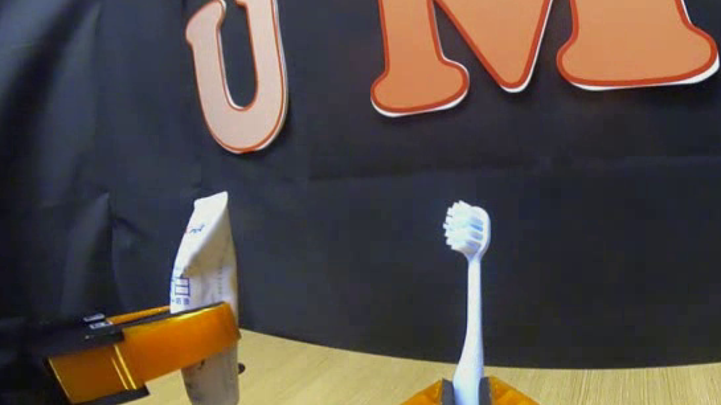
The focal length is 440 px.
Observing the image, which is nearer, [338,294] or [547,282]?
[547,282]

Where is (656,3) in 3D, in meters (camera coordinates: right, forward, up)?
(0.232, 0.266, 0.198)

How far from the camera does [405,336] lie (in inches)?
22.45

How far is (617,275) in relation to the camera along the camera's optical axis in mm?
376

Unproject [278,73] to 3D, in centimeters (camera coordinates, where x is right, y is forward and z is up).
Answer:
(-11.3, 54.5, 19.1)

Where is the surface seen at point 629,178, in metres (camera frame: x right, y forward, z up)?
(0.239, 0.339, 0.030)

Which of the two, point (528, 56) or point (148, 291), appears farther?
point (148, 291)

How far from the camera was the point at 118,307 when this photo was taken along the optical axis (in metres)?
0.806

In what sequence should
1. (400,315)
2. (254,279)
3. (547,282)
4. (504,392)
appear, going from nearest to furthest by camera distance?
(504,392) → (547,282) → (400,315) → (254,279)

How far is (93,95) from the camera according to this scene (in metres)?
0.762

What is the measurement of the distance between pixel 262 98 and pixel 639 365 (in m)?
0.613

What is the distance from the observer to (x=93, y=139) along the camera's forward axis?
771 millimetres

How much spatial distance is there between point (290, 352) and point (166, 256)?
324mm

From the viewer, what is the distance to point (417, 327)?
55.1cm

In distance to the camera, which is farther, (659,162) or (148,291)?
(148,291)

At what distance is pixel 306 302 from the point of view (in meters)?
0.662

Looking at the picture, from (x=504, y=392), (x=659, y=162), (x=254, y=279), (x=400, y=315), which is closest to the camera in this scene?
(x=504, y=392)

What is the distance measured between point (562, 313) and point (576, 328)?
0.028m

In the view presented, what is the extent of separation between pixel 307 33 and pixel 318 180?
211 mm

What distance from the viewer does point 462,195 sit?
44.7cm

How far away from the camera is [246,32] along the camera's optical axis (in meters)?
0.564

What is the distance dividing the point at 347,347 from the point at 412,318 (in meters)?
0.161

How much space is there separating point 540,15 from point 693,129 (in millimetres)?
178
